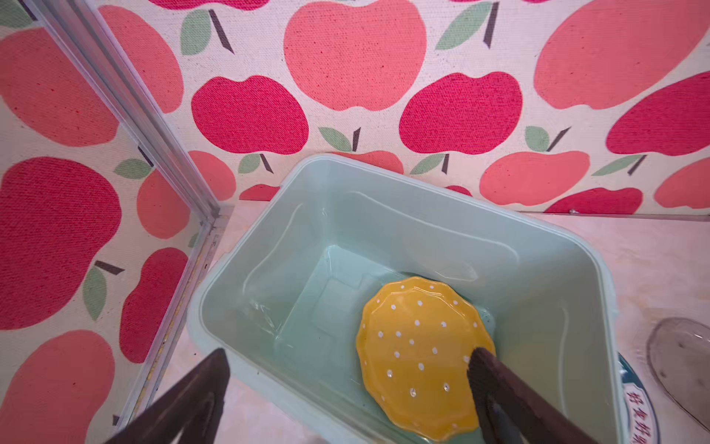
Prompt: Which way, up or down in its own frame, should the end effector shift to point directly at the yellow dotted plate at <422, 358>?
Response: Shift down.

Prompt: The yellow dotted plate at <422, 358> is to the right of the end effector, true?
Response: yes

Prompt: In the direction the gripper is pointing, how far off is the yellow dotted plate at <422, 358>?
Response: Still 17.0 cm.

